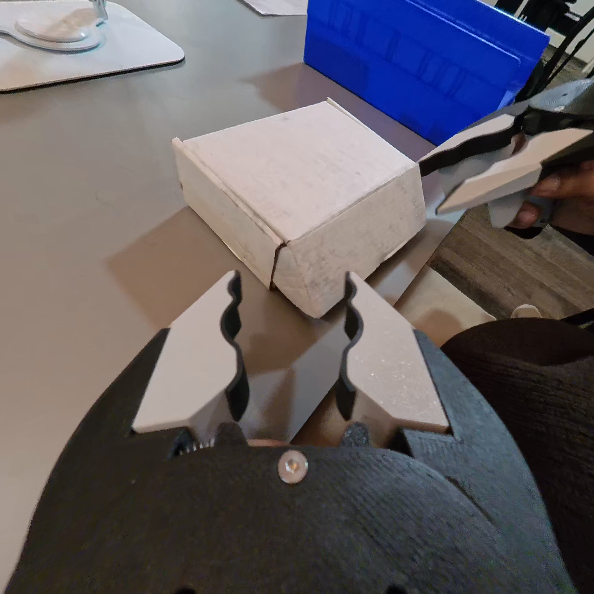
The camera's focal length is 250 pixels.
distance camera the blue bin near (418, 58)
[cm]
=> The camera is 29.7 centimetres from the blue bin near (418, 58).
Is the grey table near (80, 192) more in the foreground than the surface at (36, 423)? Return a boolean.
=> False
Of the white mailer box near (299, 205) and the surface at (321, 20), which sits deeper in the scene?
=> The farther one is the surface at (321, 20).
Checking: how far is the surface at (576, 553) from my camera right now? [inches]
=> It's roughly 4.3 inches from the lens.
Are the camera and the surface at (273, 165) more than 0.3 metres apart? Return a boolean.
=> False
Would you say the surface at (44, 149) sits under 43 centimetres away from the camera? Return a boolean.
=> True
